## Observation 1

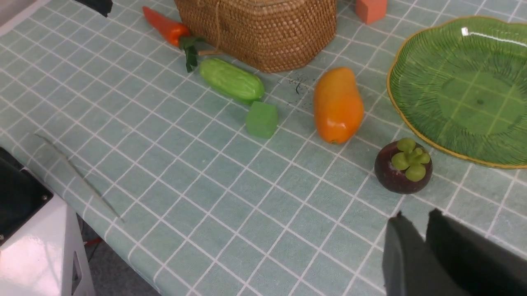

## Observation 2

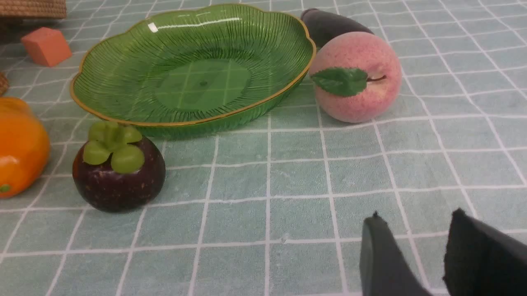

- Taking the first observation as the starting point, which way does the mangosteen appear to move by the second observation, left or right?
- left
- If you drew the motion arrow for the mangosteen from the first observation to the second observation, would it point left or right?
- left
